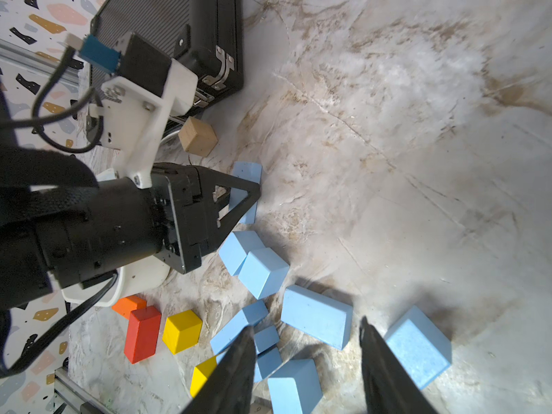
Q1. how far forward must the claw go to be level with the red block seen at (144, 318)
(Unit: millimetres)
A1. 160 mm

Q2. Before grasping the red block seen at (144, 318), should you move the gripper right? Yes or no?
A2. No

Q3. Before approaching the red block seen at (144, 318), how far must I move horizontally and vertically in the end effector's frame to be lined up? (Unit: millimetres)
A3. Left 231 mm, down 188 mm

